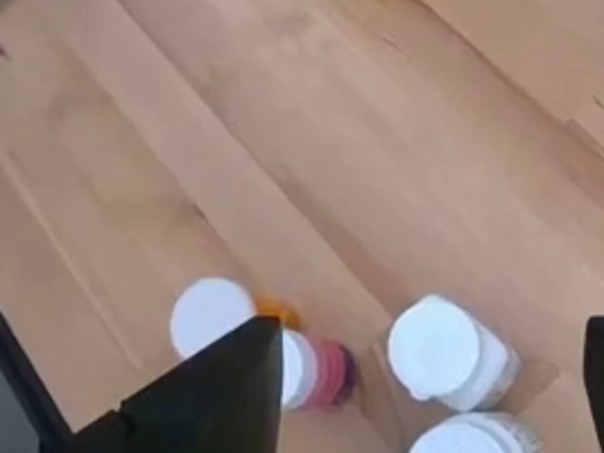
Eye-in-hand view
Which half of the picture would contain the white cap at (435,329), right or left, after a flip that keeps the top and bottom edges where they are?
Left
Which side should I shove the white bottle at (455,368) from, left or right, so it slides out of the frame across the closer side edge?
Left
Suppose a toy car drives from the white cap at (435,329) straight to the photo's left side. Does it have to cross the middle of the photo?
Yes
To centre the white bottle at (455,368) in the frame, would a right or left pan of the camera help?
Right
